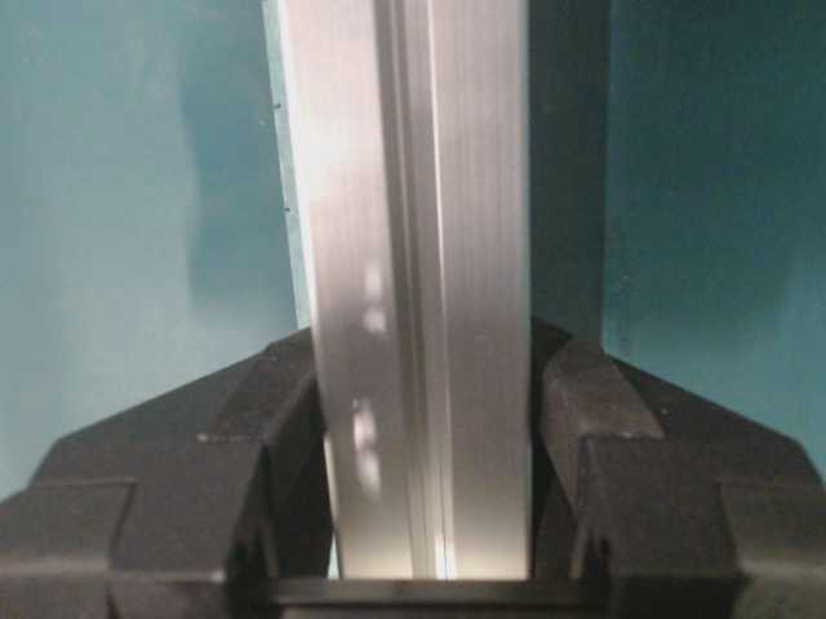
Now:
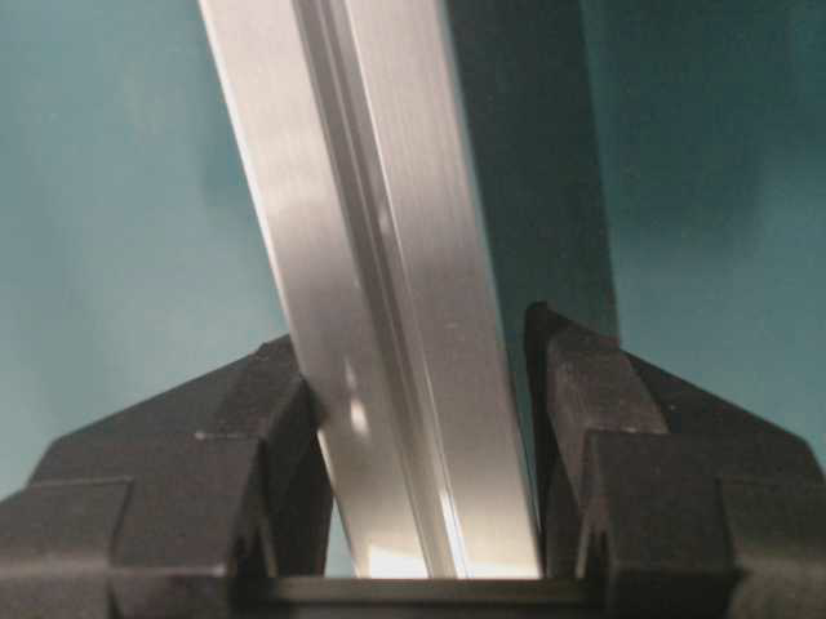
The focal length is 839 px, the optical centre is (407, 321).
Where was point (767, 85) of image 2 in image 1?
out of view
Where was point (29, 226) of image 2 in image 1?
[44, 186]
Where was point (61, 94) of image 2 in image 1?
[112, 49]
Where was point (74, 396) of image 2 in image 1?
[54, 381]
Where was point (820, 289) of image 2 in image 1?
out of view
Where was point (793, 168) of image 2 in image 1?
out of view
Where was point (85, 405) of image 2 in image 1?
[65, 393]
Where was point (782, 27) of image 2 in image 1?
out of view
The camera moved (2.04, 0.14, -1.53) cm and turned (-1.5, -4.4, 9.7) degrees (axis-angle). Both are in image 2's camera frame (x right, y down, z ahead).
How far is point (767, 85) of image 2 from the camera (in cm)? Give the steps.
Match in image 1: out of view, so can't triangulate
Estimated depth: about 16.4 cm
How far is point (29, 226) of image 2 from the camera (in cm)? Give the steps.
Match in image 1: (44, 186)
Lens distortion: small
Corrected for the turn = (44, 186) rotated by (1.5, 4.4, -9.7) degrees = (98, 224)
Parallax in x = 98 - 29 = 69 px
Pixels from centre = 98 - 407 = -309 px
Depth = (focal length * move right - pixels from centre * move ahead) / parallax = (839 * 2.04 - (-309) * (-1.53)) / 69 = (1711.56 - 472.77) / 69 = 1238.79 / 69 = 18.0 cm
